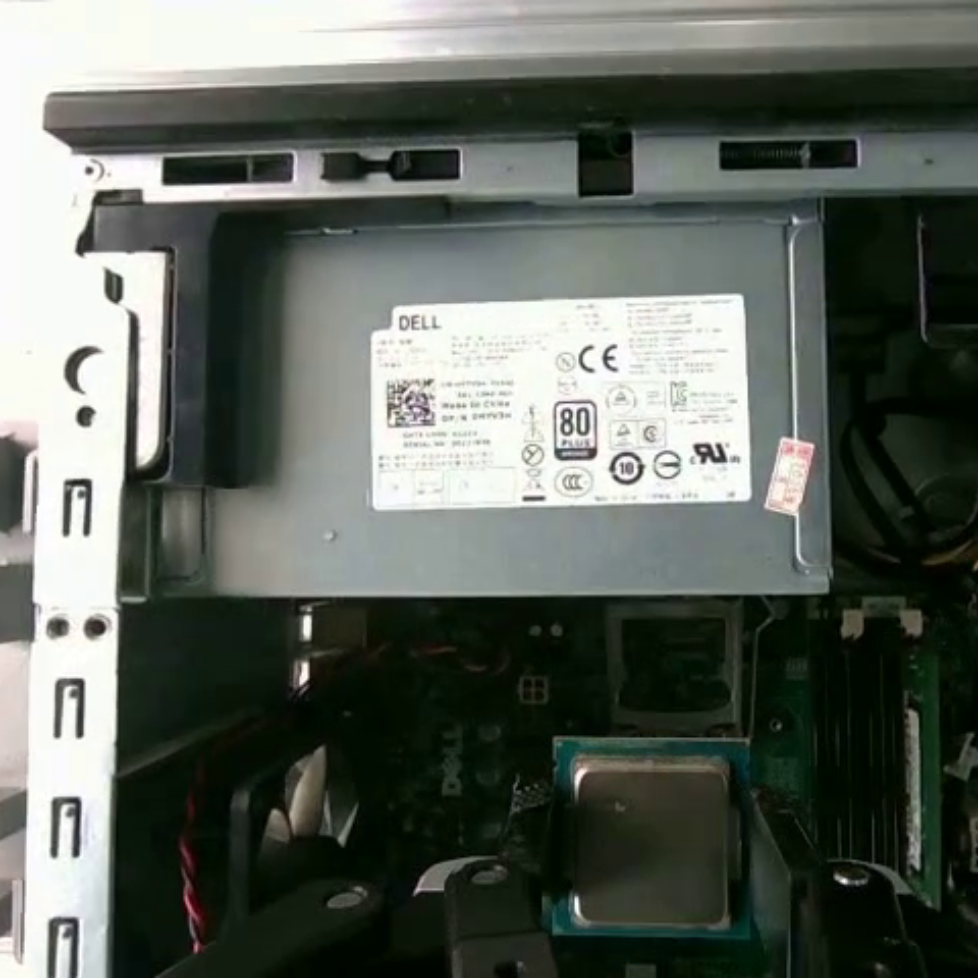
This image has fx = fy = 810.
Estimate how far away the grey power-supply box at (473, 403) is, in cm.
16.8
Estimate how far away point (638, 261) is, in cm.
16.7
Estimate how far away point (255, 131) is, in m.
0.16
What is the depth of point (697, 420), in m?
0.17
